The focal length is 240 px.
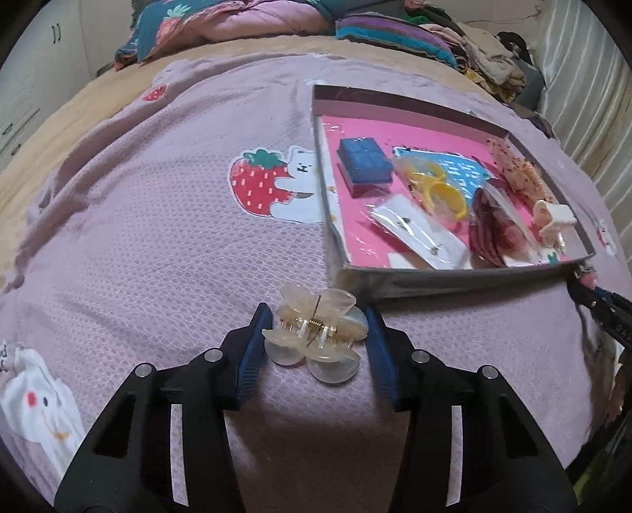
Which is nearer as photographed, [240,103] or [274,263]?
[274,263]

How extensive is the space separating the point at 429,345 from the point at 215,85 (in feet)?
1.30

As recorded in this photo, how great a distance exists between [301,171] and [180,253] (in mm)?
111

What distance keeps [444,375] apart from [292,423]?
0.07 m

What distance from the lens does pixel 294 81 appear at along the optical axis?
28.9 centimetres

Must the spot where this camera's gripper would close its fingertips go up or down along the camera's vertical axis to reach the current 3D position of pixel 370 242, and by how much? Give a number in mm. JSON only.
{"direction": "up", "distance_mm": 40}

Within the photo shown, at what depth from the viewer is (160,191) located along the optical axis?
157 mm

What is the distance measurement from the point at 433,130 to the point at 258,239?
0.26 m

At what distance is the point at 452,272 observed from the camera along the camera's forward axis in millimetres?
100

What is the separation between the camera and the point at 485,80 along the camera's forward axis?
3.318 feet

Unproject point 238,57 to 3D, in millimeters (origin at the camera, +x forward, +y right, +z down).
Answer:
(351, -153, -389)

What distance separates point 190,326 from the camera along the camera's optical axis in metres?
0.11

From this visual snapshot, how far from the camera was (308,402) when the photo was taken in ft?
0.31

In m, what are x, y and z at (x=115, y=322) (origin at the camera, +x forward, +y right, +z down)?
(0.099, -0.113, 0.040)

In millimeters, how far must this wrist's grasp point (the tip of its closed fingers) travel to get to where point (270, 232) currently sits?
57

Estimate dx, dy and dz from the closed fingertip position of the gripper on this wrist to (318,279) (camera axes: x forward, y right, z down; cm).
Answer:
(0.2, 0.2, -1.9)

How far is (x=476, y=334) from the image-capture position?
118mm

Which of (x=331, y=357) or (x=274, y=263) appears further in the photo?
(x=274, y=263)

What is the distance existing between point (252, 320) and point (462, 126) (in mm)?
336

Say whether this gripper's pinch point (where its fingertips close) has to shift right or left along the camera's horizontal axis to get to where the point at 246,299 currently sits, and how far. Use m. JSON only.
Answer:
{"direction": "left", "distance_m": 0.036}

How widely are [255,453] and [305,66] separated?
503mm

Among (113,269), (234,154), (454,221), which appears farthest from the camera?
(234,154)

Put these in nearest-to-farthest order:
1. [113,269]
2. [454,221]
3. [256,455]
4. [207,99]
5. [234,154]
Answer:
1. [256,455]
2. [113,269]
3. [454,221]
4. [234,154]
5. [207,99]

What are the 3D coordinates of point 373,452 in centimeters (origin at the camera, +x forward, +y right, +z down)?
(8.3, 2.8, 9.5)

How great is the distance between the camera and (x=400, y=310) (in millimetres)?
125

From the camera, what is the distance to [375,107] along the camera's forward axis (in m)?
0.24

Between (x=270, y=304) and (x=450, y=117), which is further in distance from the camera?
(x=450, y=117)
